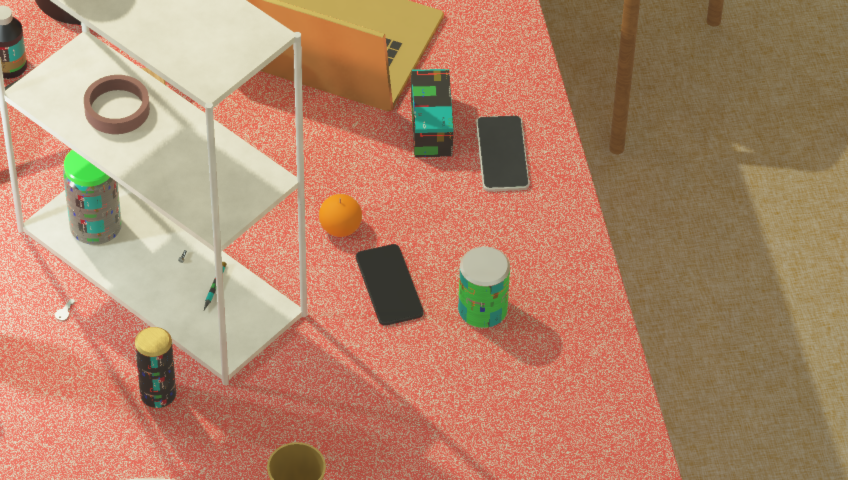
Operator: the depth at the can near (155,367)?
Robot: About 4.2 meters.
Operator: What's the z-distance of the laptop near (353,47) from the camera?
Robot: About 4.5 meters.
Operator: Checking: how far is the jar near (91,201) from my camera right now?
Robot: About 4.4 meters.
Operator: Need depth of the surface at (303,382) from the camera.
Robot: About 4.3 meters.
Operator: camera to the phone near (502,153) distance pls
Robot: About 4.6 meters.
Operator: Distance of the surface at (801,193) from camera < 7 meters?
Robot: Yes.
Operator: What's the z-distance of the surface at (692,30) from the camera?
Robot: About 5.6 meters.
